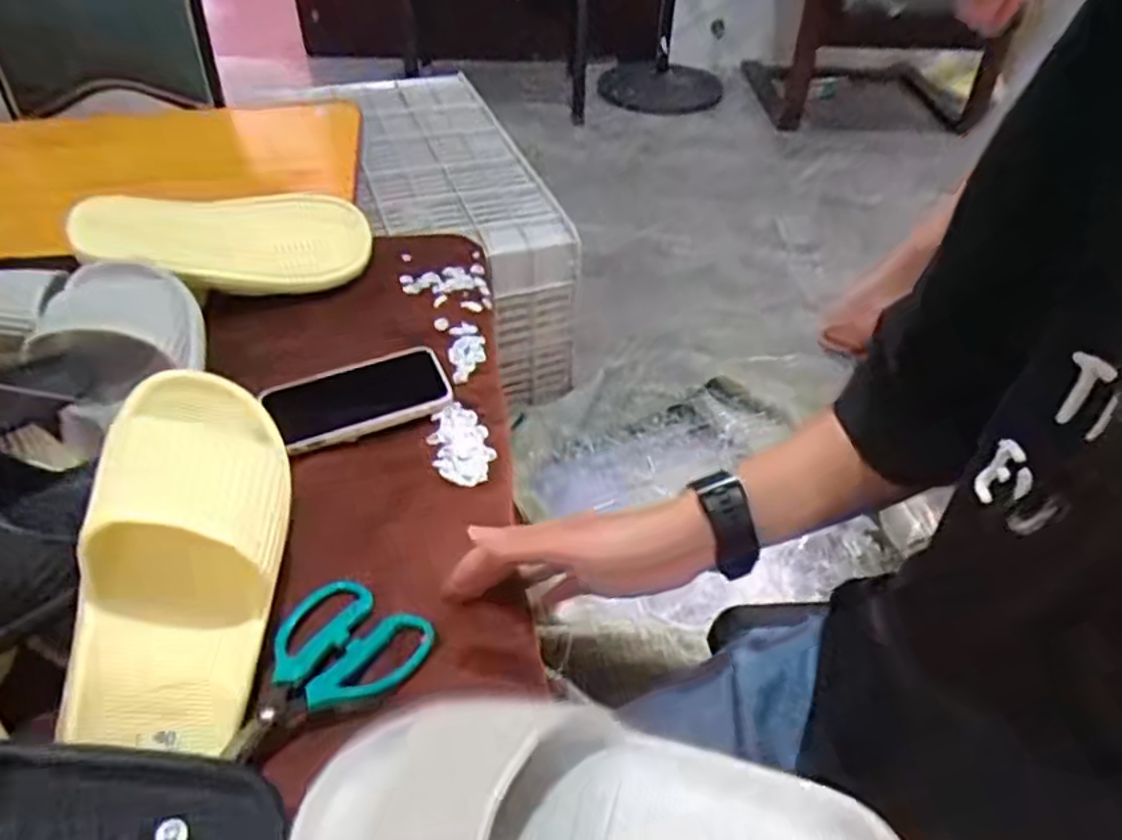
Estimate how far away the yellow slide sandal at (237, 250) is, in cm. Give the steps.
Opposite edges: (70, 246), (373, 242)
Real size across the view: about 28.3 cm
Apparent size = sqrt((373 - 70)^2 + (246 - 242)^2) = 303 px
Focal length: about 750 px
Distance from the camera = focal length * real size / apparent size = 750 * 28.3 / 303 = 70.0 cm
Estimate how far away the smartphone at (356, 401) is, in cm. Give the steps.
Opposite edges: (275, 424), (446, 374)
Real size across the view: about 14.6 cm
Apparent size = sqrt((446 - 275)^2 + (424 - 374)^2) = 178 px
Distance from the camera = focal length * real size / apparent size = 750 * 14.6 / 178 = 61.5 cm
